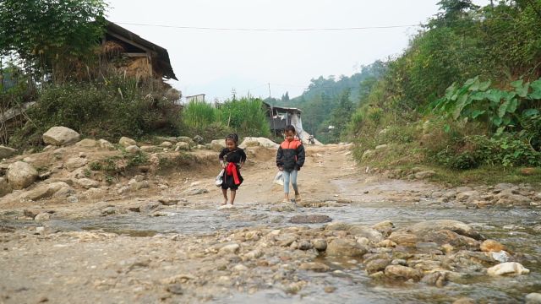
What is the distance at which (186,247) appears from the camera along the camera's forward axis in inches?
144

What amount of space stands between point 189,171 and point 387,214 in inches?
294

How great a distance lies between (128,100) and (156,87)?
9.41ft

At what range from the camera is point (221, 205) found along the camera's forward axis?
24.0 feet

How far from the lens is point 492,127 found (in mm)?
8570

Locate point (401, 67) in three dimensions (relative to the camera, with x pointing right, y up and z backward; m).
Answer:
(6.53, 4.18, -19.19)

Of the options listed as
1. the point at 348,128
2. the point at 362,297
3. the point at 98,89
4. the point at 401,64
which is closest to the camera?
the point at 362,297

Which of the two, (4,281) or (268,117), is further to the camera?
(268,117)

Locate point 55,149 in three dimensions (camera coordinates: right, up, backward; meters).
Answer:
(-6.20, 0.06, -11.14)

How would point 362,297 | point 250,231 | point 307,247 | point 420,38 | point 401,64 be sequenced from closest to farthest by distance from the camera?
point 362,297
point 307,247
point 250,231
point 401,64
point 420,38

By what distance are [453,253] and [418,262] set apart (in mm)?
459

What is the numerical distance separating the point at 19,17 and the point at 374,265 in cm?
1551

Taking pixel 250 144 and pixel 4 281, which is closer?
pixel 4 281

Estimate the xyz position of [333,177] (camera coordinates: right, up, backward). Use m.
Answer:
(1.76, -0.72, -10.82)

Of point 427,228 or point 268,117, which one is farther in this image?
point 268,117

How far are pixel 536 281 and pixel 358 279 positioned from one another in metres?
1.16

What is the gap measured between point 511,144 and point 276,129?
30124mm

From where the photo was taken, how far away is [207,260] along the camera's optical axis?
3.17 metres

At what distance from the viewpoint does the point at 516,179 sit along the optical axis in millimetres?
7062

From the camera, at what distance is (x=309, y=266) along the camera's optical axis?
2.95 m

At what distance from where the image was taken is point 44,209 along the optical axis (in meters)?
7.19

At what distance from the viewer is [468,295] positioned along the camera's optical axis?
236 centimetres

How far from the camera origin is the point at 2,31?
1370 centimetres
